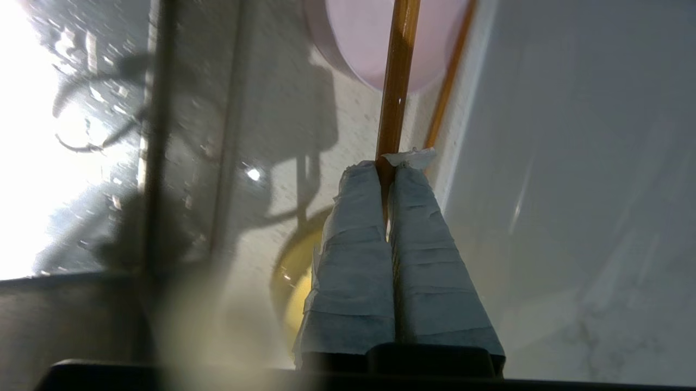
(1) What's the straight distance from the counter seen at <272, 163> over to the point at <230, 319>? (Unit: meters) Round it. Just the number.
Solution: 0.13
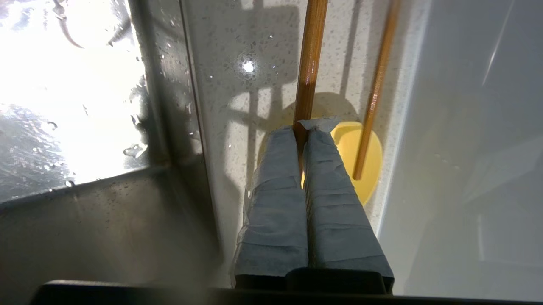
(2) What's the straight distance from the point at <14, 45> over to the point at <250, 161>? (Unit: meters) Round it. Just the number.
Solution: 0.31
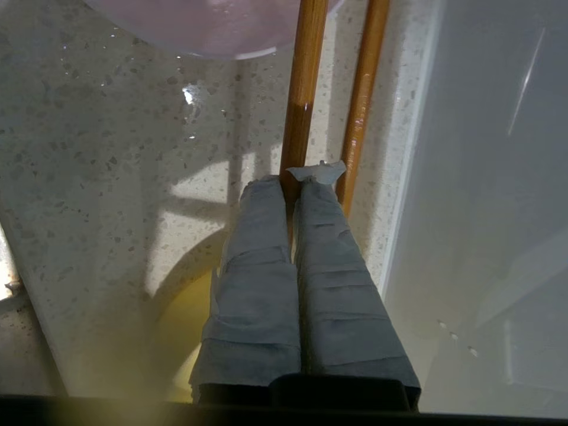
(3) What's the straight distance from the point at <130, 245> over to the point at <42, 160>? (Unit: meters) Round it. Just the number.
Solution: 0.05
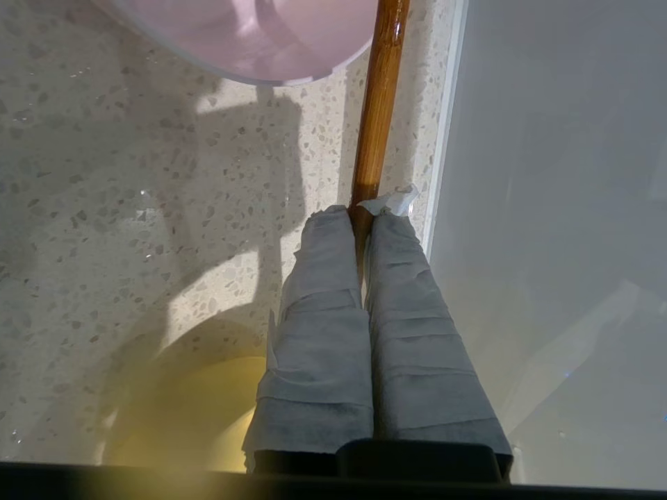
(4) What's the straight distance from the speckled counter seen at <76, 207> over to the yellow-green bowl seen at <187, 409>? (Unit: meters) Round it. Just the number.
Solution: 0.08
